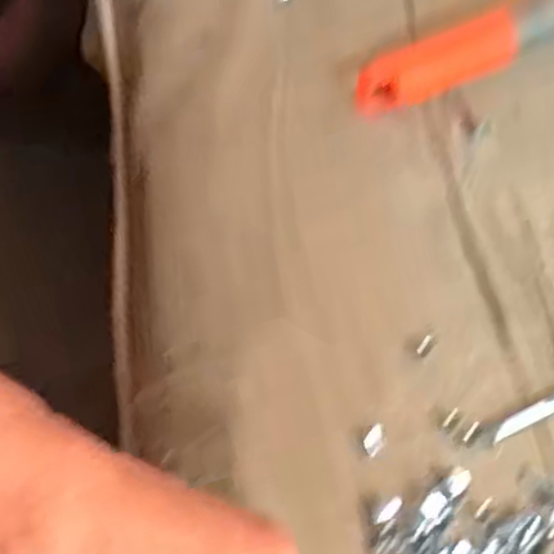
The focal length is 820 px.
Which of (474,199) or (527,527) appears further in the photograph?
(474,199)

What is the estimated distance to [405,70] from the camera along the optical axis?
1.410ft

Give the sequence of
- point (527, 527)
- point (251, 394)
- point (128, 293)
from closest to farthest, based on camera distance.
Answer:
point (527, 527), point (251, 394), point (128, 293)

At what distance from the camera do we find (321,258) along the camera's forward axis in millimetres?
379

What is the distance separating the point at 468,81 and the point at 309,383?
0.621ft

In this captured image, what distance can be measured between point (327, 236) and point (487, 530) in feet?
0.49

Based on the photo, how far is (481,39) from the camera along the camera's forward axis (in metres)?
0.44

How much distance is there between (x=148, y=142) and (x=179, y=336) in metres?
0.12

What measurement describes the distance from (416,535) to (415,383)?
0.07 metres

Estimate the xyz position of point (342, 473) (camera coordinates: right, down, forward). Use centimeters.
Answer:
(2.8, 8.4, 34.1)

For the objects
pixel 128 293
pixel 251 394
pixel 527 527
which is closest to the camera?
pixel 527 527

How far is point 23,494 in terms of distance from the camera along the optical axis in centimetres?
21.9

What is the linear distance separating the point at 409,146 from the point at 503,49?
79 mm

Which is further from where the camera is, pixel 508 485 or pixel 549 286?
pixel 549 286

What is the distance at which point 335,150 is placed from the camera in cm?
41.2

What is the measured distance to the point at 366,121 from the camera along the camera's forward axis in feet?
1.39

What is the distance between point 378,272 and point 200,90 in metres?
0.14

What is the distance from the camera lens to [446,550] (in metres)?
0.32

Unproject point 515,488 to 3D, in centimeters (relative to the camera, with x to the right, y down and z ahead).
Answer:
(10.3, 9.1, 34.0)

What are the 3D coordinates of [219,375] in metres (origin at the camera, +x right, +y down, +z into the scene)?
(-0.026, 0.044, 0.365)

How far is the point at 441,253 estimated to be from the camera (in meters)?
0.39

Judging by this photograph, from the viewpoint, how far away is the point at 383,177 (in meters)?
0.41

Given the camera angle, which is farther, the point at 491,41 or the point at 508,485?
the point at 491,41
